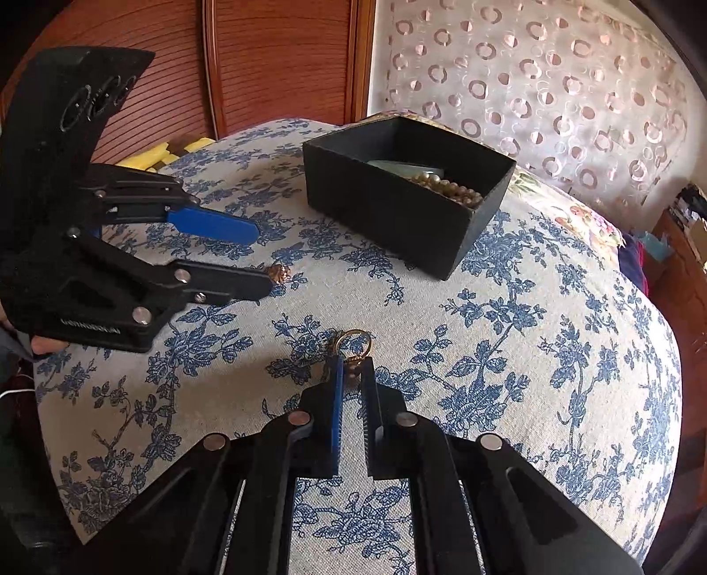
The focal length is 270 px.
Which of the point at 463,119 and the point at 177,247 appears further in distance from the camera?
the point at 463,119

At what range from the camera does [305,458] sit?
68 millimetres

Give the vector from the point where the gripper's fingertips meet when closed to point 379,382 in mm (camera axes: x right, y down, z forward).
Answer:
(12, 5, 0)

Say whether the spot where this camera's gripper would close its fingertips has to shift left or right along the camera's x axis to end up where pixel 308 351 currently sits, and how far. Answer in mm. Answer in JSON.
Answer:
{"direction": "left", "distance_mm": 24}

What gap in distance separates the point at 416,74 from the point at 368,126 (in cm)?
208.5

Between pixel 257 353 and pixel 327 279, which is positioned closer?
pixel 257 353

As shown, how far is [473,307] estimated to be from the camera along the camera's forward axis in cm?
15.9

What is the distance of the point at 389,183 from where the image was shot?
0.15 m

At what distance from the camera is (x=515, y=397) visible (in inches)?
4.82

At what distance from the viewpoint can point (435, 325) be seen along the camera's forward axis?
150mm

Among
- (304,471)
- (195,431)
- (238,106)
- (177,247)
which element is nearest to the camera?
(304,471)

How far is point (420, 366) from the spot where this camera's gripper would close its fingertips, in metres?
0.04

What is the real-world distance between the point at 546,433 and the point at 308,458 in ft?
0.42

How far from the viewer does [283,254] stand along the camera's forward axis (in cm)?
18.0

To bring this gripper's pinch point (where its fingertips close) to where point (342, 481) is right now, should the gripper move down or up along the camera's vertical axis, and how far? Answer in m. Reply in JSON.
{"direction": "down", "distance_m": 0.043}

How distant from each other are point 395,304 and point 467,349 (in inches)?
1.95

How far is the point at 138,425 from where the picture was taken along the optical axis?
0.335 feet

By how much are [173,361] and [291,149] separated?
27.5 cm

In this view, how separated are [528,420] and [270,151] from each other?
0.36 m

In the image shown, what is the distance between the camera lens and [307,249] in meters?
0.18

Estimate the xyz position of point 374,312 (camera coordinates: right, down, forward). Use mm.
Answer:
(12, 8, 154)

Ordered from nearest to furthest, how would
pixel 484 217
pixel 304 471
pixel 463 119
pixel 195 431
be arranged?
pixel 304 471 < pixel 195 431 < pixel 484 217 < pixel 463 119

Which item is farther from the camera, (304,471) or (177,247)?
(177,247)

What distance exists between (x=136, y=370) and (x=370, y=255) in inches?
6.71

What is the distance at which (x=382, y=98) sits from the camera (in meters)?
1.82

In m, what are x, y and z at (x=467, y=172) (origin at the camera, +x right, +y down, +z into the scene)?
(0.107, -0.116, 0.216)

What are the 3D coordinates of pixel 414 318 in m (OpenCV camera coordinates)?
(0.036, 0.011, 0.152)
